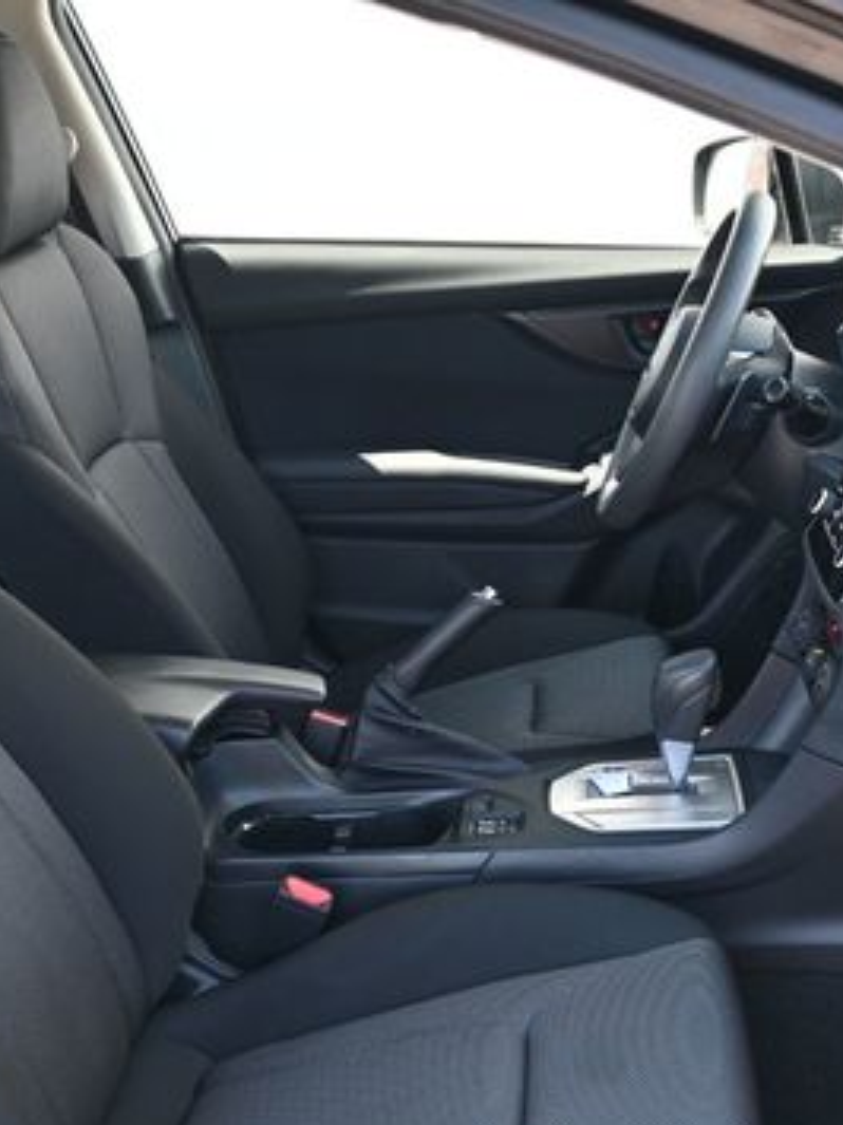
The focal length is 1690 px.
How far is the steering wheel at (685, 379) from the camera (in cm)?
172.2
